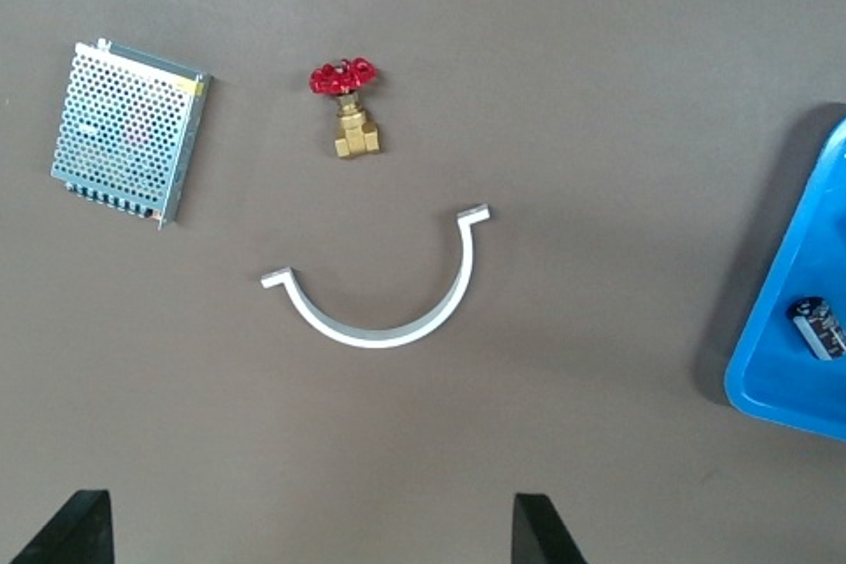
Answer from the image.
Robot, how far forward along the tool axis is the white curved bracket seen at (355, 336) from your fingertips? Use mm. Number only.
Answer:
425
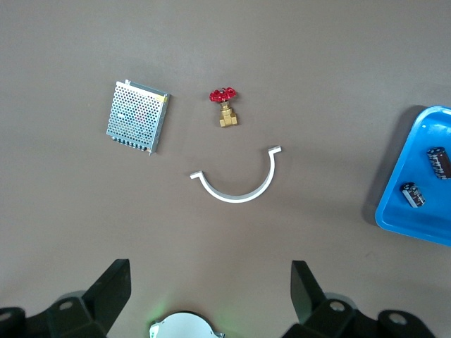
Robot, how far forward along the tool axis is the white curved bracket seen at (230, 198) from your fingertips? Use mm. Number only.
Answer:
430
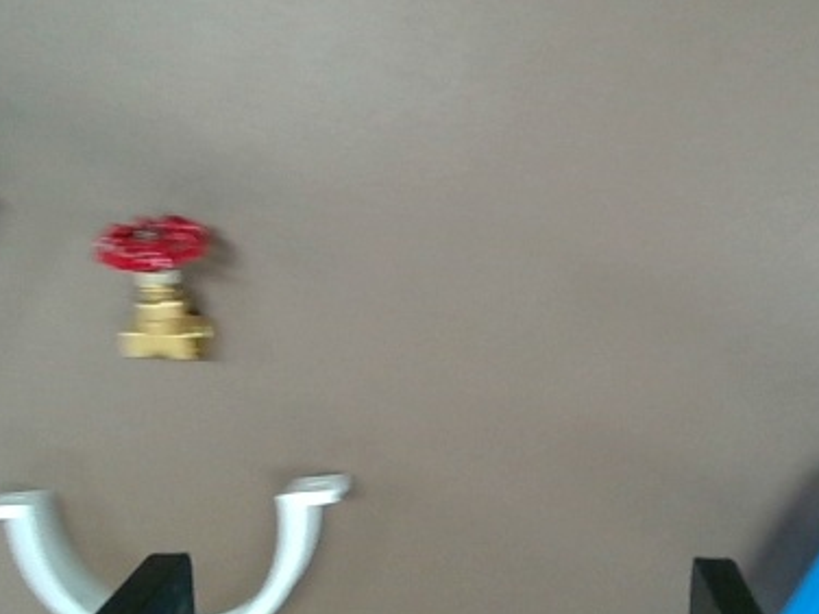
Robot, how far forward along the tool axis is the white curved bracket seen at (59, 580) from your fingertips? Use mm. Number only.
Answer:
290
